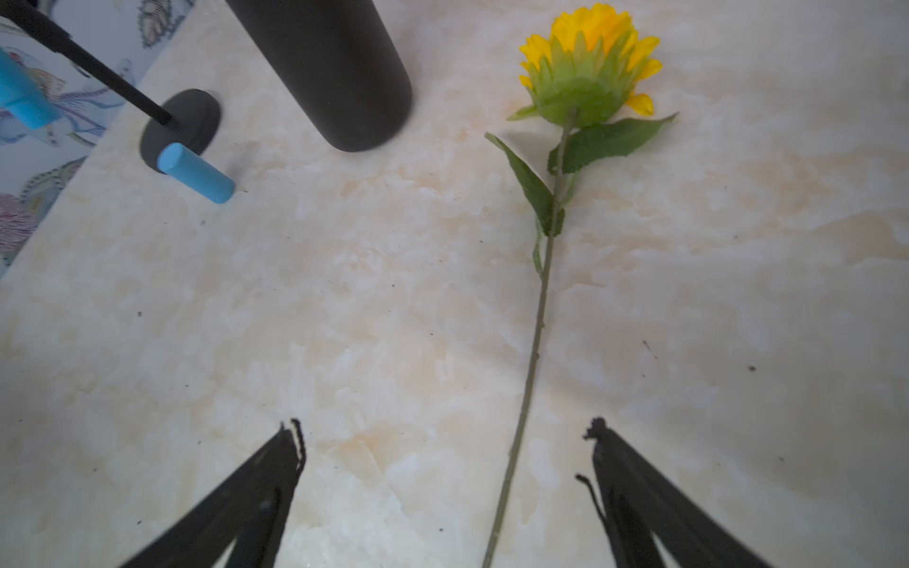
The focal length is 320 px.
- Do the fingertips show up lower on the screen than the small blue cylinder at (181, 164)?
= yes
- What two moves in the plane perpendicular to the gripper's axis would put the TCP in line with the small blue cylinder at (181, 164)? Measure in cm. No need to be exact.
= 25 left, 4 up
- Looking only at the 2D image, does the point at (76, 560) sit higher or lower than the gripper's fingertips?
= lower
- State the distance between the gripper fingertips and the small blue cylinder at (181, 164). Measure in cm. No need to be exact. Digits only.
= 35
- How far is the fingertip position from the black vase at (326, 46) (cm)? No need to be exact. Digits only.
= 24
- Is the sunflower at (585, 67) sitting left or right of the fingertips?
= right
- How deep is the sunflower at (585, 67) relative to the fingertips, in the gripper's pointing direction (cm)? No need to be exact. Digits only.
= 17
